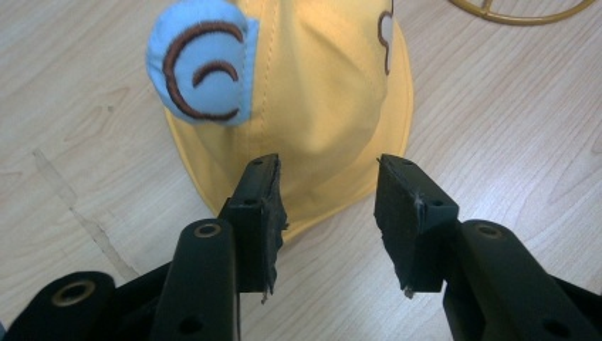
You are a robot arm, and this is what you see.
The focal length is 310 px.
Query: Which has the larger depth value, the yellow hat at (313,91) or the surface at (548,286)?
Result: The yellow hat at (313,91)
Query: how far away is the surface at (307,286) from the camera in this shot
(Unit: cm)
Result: 20.4 cm
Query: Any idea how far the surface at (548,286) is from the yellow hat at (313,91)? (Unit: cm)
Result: 10.1 cm
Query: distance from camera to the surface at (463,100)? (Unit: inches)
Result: 9.1 in
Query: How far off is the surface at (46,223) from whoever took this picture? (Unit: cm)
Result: 22.0 cm
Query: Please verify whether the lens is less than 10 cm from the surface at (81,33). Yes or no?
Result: No
